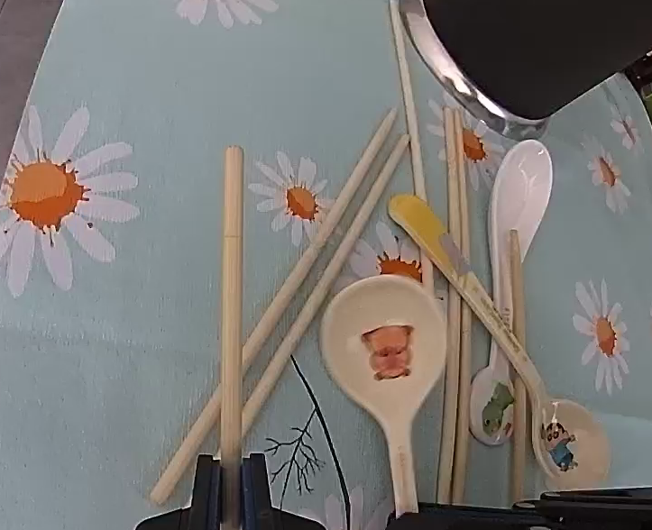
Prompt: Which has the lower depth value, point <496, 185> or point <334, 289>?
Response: Point <334, 289>.

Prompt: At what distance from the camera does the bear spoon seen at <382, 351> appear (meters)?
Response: 0.193m.

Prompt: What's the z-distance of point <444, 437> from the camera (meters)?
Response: 0.202m.

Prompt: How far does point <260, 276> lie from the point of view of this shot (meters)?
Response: 0.184m.

